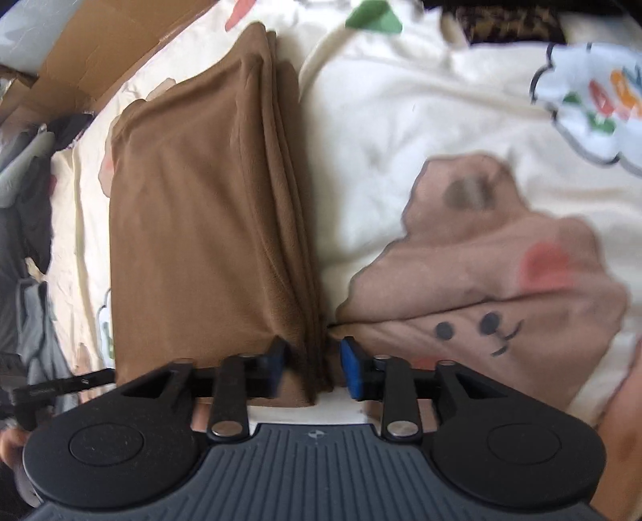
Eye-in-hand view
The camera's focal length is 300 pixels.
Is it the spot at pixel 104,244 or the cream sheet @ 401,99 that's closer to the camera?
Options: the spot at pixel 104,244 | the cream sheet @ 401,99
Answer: the cream sheet @ 401,99
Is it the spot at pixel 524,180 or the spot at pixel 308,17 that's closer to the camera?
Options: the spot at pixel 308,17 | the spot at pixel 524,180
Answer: the spot at pixel 524,180
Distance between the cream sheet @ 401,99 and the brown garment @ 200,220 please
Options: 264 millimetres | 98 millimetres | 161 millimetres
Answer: 161 millimetres
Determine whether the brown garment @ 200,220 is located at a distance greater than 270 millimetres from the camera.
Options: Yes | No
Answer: No
